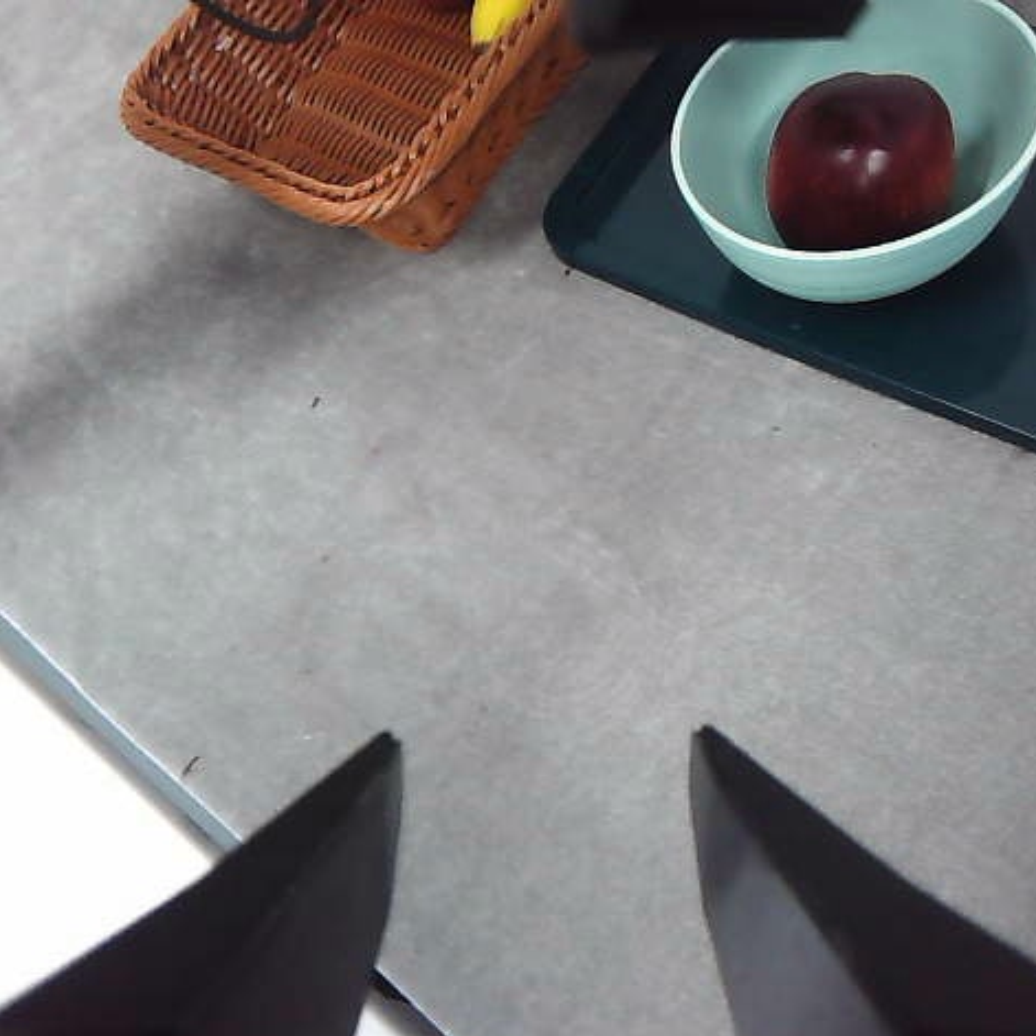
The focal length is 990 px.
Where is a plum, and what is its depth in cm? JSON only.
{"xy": [863, 159], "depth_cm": 31.6}
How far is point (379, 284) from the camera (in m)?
0.447
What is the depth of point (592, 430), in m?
0.379
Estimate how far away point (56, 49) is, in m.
0.621
